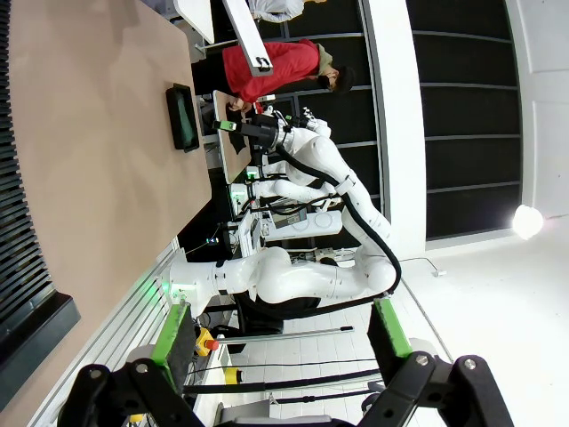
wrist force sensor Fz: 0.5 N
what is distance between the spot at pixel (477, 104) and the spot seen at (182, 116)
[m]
5.14 meters.
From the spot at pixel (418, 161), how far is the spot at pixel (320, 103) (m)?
1.70 meters.
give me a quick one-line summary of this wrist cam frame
A sideways view of a lab or workshop with white robot arms beside a tan surface, a person in a red top in the background, and the gripper's black and green fingers in front.
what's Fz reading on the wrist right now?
0.5 N
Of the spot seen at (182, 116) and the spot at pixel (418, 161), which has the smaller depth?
The spot seen at (182, 116).
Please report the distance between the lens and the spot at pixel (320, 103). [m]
4.48 meters.
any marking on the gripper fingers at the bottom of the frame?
Each black finger has a bright green stripe along its edge.
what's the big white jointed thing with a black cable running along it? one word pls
Robot
